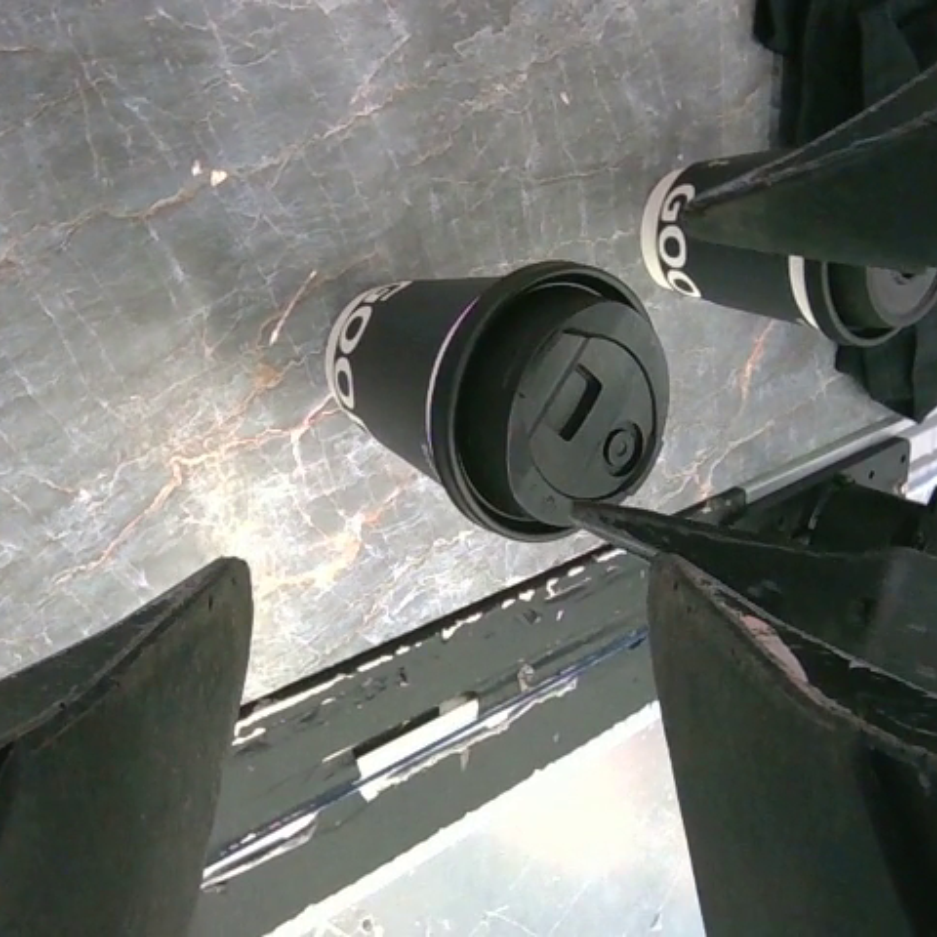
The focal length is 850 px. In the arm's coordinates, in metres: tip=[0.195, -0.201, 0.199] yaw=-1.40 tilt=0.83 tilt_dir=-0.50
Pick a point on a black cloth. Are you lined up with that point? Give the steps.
Black cloth: at (854, 47)
Where the gripper would land if it went straight down: (150, 407)
Gap right in the image ≈ 0.360 m
Gap up in the image ≈ 0.153 m
Image right, in the arm's axes = (cos(yaw), sin(yaw)) = (cos(-1.40), sin(-1.40)) = (0.170, -0.985)
Image up, in the arm's axes = (-sin(yaw), cos(yaw)) = (0.985, 0.170)
Move = gap right * image right + gap up * image up = 0.360 * (0.170, -0.985) + 0.153 * (0.985, 0.170) = (0.212, -0.329) m
Target = tip + move = (0.195, -0.201) + (0.212, -0.329) = (0.407, -0.530) m
Length of the move = sqrt(0.212^2 + (-0.329)^2) = 0.391 m
Lined up (within 0.02 m)? 0.391 >= 0.02, so no
